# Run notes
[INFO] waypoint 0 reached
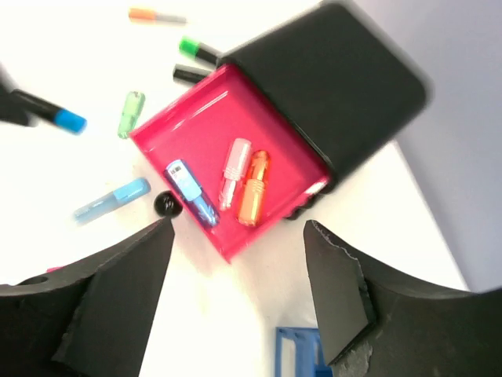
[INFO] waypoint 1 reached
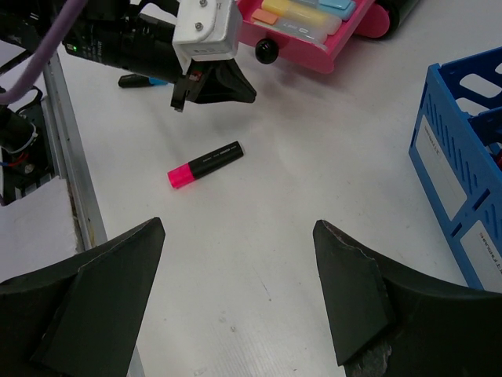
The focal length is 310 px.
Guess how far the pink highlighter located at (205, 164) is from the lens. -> About 0.404 meters.
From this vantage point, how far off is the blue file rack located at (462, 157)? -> About 0.221 meters.
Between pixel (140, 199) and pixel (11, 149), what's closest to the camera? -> Pixel (140, 199).
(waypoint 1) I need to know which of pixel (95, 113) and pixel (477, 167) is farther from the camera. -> Pixel (95, 113).
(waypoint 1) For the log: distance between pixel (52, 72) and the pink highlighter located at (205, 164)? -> About 0.529 meters.
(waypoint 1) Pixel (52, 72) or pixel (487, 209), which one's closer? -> Pixel (487, 209).
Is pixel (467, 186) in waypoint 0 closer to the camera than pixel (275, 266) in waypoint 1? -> Nope.
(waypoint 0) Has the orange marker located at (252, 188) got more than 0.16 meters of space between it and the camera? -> Yep.
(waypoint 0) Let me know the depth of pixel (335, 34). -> About 0.383 meters.
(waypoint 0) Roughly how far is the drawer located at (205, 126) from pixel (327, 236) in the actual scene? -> About 0.288 meters.
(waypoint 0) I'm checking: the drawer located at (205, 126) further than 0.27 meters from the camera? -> Yep.
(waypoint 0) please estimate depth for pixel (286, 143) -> About 0.369 meters.
